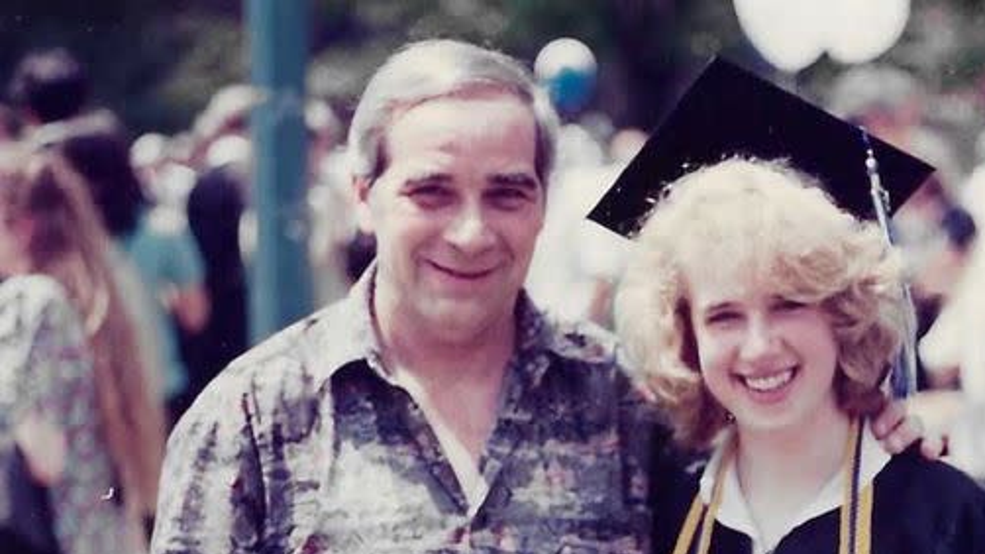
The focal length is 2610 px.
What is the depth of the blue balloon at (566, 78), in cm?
943.8
